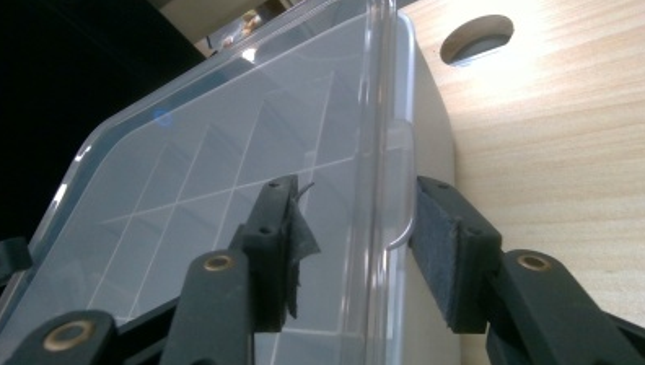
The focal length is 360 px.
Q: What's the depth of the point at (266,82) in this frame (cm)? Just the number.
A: 24.5
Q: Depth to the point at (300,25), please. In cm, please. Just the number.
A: 22.1
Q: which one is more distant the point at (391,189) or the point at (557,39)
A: point at (557,39)
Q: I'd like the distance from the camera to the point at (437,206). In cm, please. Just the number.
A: 8.6
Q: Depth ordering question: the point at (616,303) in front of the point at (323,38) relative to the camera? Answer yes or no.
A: yes
